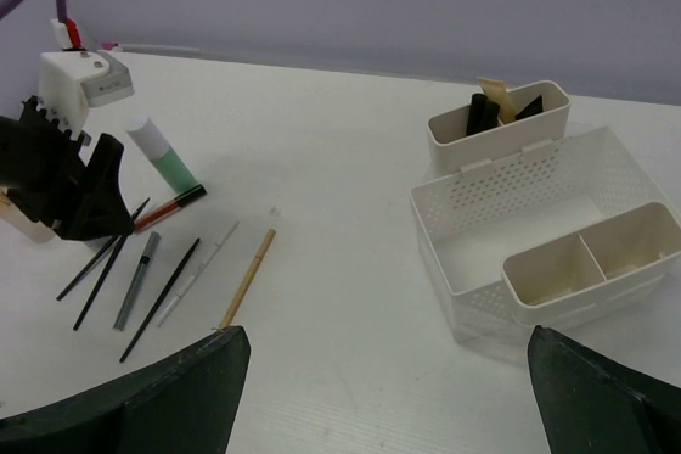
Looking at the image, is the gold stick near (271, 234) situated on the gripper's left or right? left
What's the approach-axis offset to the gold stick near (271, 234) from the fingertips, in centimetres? 31.7
